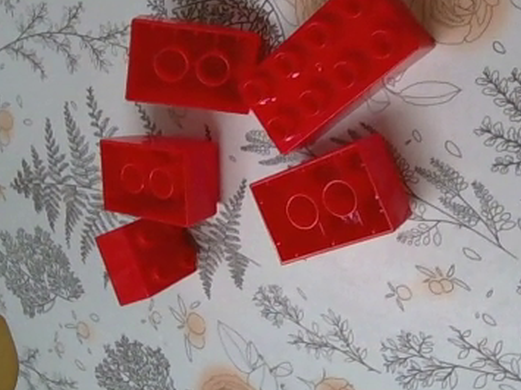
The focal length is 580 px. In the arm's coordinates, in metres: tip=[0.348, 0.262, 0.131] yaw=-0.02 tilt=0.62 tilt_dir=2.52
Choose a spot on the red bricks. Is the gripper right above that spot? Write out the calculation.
Red bricks: pixel (329, 198)
Where the gripper would land: (469, 189)
Offset right in the picture ≈ -0.042 m
Offset up in the picture ≈ -0.003 m
Picture right, in the arm's axes = (cos(yaw), sin(yaw)) = (cos(-0.02), sin(-0.02)) = (1.000, -0.020)
Picture up, in the arm's axes = (-sin(yaw), cos(yaw)) = (0.020, 1.000)
Move = offset right × picture right + offset up × picture up = -0.042 × (1.000, -0.020) + (-0.003) × (0.020, 1.000) = (-0.042, -0.002) m
New position = tip + move = (0.348, 0.262) + (-0.042, -0.002) = (0.306, 0.260) m
Distance to move = √((-0.042)² + (-0.002)²) = 0.042 m
Lined up (within 0.02 m)? 0.042 ≥ 0.02, so no
